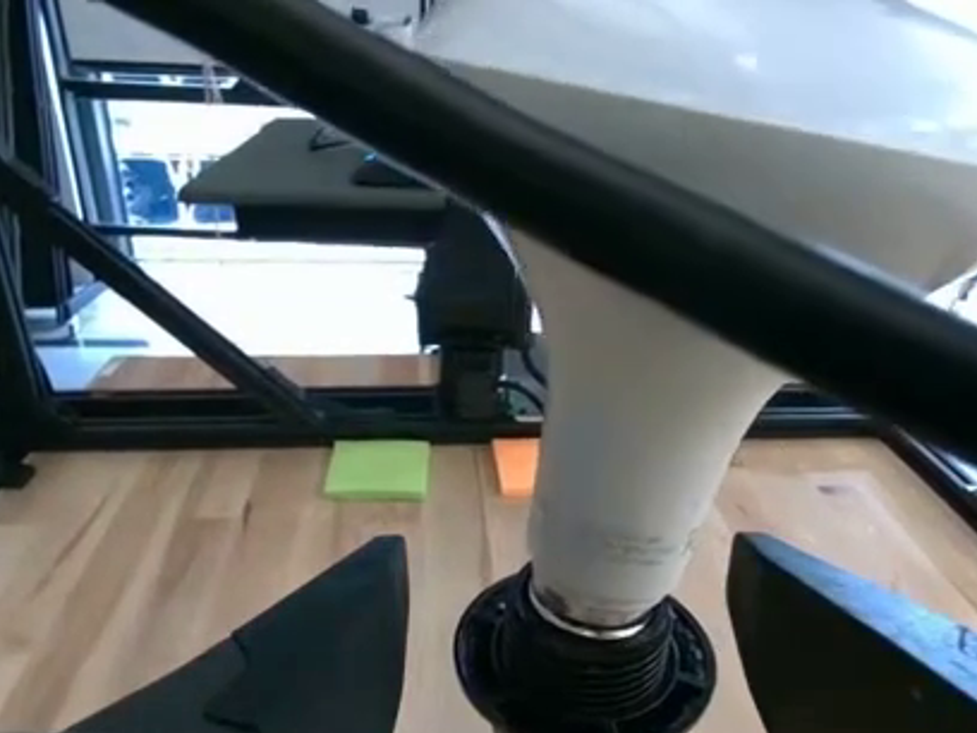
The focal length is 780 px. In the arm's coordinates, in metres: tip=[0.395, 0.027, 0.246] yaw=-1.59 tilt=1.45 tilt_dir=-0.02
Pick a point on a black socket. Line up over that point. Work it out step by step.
Black socket: pixel (583, 664)
Going straight down, the gripper lands at: (576, 564)
Offset right in the image ≈ 0.007 m
Offset up in the image ≈ 0.016 m, after correcting for the viewing angle (in raw pixels, the point is below the landing spot)
Image right, in the arm's axes = (cos(yaw), sin(yaw)) = (cos(-1.59), sin(-1.59)) = (-0.019, -1.000)
Image up, in the arm's axes = (-sin(yaw), cos(yaw)) = (1.000, -0.019)
Move = offset right × image right + offset up × image up = 0.007 × (-0.019, -1.000) + 0.016 × (1.000, -0.019) = (0.016, -0.007) m
New position = tip + move = (0.395, 0.027) + (0.016, -0.007) = (0.411, 0.020) m
Length of the move = √(0.016² + (-0.007)²) = 0.017 m
Lined up already (within 0.02 m)? 0.017 < 0.02, so yes
